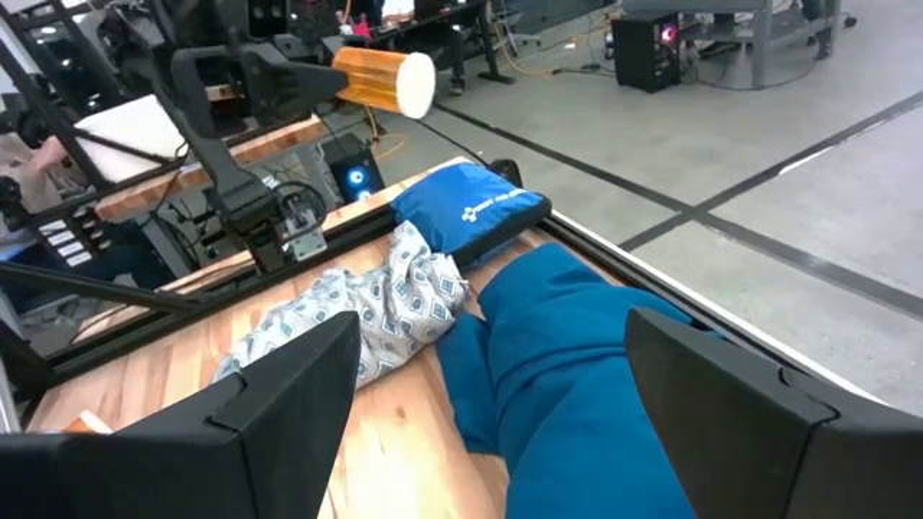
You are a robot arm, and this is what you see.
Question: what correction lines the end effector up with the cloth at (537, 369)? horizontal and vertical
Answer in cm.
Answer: 4.8 centimeters right / 15.1 centimeters down

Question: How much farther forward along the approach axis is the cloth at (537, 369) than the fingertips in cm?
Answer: 21.2 centimeters

